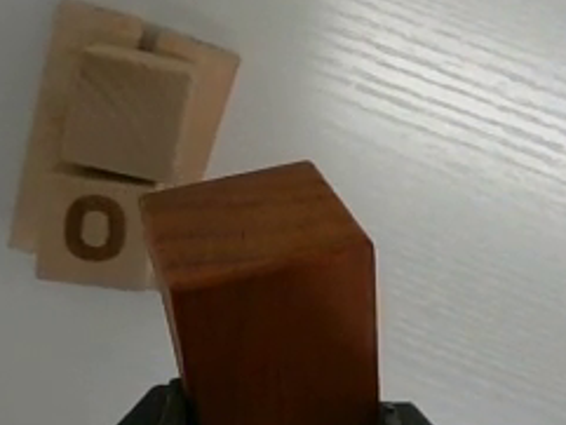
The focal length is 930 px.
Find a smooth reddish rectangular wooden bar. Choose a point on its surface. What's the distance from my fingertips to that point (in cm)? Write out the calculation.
Where the fingertips would meet: at (277, 413), depth ≈ 14.9 cm
Smooth reddish rectangular wooden bar: at (259, 311), depth ≈ 13.1 cm
Forward = object depth - fingertip depth = 13.1 - 14.9 = -1.8 cm
Right of the fingertips ≈ -0.2 cm
Down from the fingertips ≈ -1.7 cm
Distance = sqrt(forward^2 + right^2 + down^2) = sqrt((-1.8)^2 + (-0.2)^2 + (-1.7)^2) = 2.5 cm
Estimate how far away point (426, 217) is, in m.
0.294
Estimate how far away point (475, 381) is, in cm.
31.2
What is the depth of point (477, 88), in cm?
28.3
